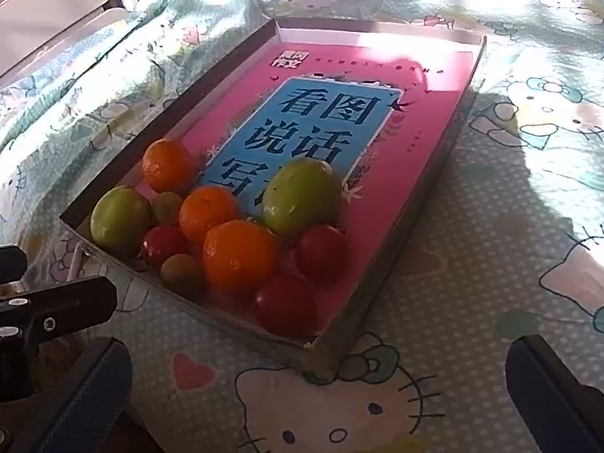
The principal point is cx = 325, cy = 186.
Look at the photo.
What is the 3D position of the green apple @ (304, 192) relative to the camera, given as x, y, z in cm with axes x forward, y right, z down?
(25.2, -1.0, -0.8)
